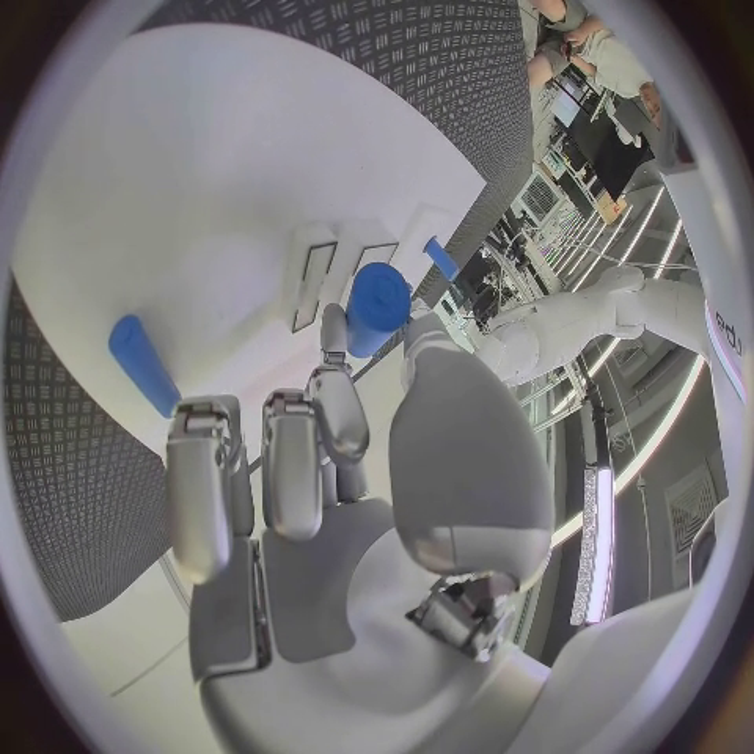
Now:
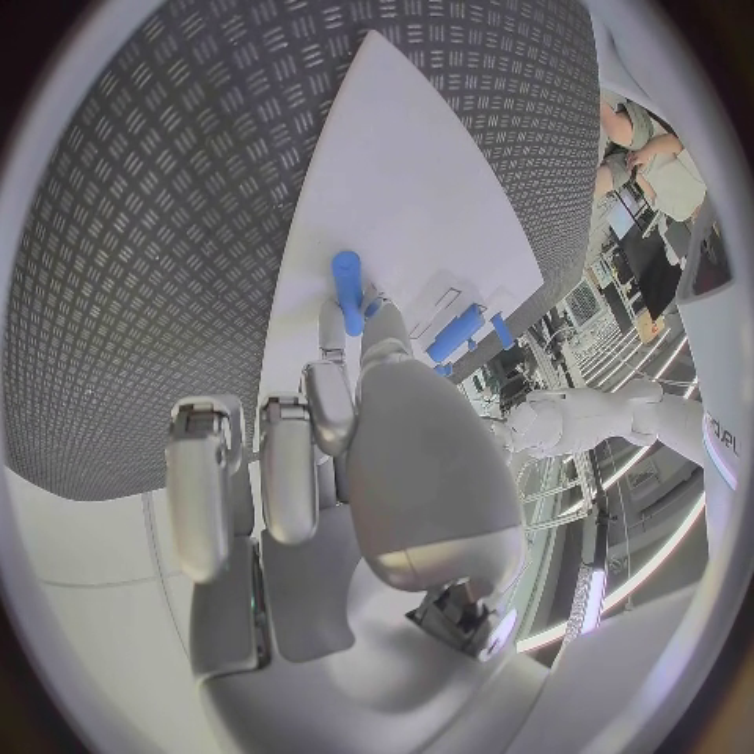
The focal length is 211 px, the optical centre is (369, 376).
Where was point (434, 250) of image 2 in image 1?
[257, 215]
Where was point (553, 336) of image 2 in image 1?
[514, 240]
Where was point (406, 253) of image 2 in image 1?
[210, 250]
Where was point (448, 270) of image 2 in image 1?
[307, 225]
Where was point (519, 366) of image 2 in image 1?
[486, 278]
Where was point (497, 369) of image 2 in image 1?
[465, 288]
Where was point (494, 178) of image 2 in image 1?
[303, 51]
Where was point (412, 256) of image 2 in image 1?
[224, 246]
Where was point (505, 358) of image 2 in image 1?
[471, 275]
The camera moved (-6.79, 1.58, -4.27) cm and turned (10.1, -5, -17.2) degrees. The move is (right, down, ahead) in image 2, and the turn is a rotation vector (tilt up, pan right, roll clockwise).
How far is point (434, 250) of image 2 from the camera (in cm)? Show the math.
Match in image 1: (257, 215)
Lens distortion: too large to triangulate
Estimated depth ≈ 12.7 cm
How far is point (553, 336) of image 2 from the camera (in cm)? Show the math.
Match in image 1: (514, 240)
Lens distortion: too large to triangulate
Estimated depth ≈ 58.8 cm
